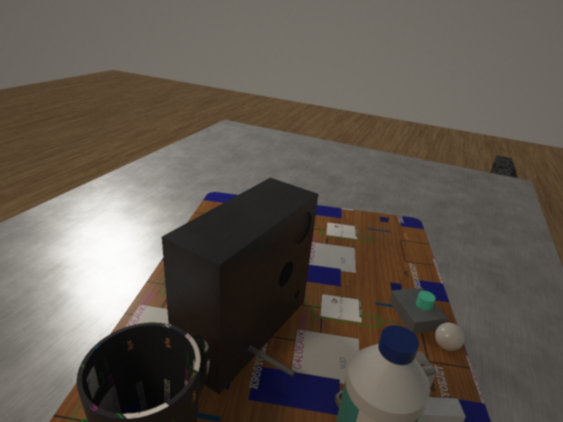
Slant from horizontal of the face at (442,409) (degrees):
0
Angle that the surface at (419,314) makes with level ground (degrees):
1
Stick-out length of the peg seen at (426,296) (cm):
1.6
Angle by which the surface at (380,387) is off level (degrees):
54
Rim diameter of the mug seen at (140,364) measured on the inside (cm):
8.6
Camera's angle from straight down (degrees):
61
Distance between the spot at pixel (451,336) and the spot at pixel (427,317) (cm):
4.4
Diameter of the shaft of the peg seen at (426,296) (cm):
2.2
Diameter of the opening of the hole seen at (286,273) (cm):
3.3
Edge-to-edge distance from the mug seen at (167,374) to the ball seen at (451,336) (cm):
29.0
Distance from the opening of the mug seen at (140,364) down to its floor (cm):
11.0
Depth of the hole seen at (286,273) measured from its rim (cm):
1.0
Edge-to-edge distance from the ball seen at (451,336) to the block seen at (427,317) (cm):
1.0
